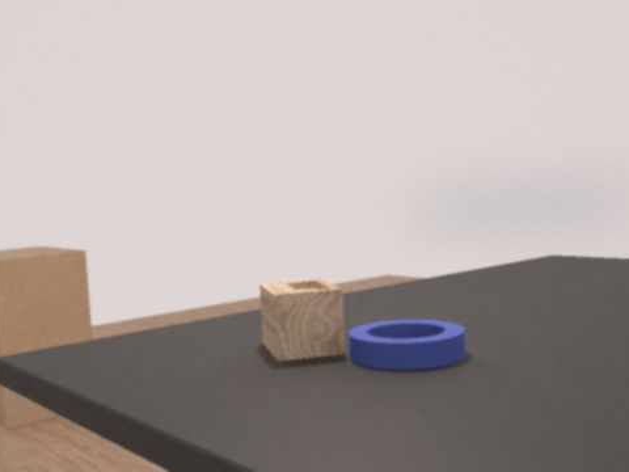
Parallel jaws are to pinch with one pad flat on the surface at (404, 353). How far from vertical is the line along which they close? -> 90°.
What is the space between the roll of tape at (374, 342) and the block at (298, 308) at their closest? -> 6 millimeters.
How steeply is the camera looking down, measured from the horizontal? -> 4°.
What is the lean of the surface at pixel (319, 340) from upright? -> 0°.
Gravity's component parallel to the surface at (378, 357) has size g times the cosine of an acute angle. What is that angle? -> 0°.
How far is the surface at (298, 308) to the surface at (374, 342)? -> 90 millimeters.
